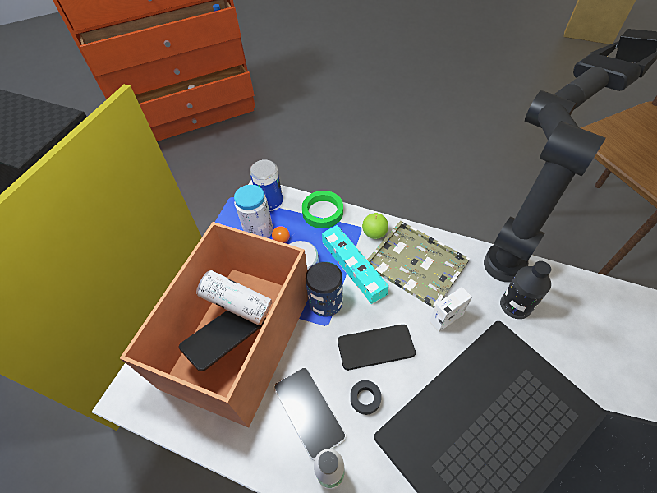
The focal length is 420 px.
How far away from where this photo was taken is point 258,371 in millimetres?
733

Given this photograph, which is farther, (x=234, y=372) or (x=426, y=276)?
(x=426, y=276)

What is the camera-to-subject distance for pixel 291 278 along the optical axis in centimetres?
76.8

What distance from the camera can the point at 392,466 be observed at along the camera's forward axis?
2.393 ft

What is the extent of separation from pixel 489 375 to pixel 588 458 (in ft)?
0.63

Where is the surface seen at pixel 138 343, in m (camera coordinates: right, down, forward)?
(-0.321, 0.164, 0.708)

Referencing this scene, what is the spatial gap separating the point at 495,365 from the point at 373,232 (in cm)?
37.8

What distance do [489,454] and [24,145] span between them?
80.95 inches

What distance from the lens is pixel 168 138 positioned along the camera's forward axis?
2313 millimetres

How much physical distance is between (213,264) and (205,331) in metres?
0.15

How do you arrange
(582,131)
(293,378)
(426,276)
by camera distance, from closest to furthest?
1. (582,131)
2. (293,378)
3. (426,276)

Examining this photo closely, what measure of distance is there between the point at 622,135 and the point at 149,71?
2004 millimetres

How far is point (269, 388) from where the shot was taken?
814mm

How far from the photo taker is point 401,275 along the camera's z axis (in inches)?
37.27

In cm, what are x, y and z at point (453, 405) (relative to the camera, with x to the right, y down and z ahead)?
(23.1, 29.3, 77.3)

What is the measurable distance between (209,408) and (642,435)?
28.46 inches

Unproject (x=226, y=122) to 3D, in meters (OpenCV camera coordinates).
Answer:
(-0.580, -0.706, 2.378)

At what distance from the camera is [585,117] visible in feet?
7.53

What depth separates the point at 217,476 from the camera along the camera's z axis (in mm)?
1348

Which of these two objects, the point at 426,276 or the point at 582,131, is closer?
the point at 582,131

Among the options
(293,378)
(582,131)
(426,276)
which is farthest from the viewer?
(426,276)

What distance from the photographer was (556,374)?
79.9 centimetres
